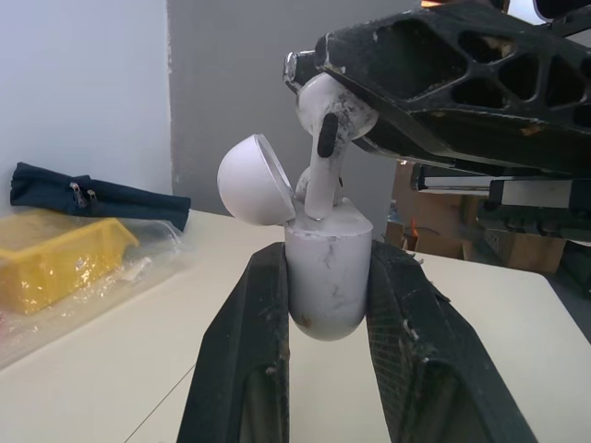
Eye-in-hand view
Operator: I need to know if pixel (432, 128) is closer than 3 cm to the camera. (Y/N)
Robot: N
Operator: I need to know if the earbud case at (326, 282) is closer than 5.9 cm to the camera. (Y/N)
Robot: N
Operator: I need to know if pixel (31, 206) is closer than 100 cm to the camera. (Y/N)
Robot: Y
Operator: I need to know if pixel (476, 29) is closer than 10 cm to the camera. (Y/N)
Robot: Y
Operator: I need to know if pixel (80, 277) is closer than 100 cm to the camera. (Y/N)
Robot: Y
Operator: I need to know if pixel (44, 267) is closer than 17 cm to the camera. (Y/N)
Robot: N
